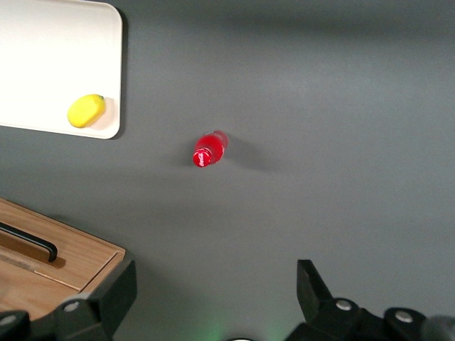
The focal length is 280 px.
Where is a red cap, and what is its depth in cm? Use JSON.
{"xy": [202, 155], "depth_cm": 41.9}
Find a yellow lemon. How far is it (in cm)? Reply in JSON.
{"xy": [86, 110], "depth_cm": 53.5}
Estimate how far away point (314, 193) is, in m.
0.60
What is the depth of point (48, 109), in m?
0.58
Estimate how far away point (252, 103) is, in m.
0.57
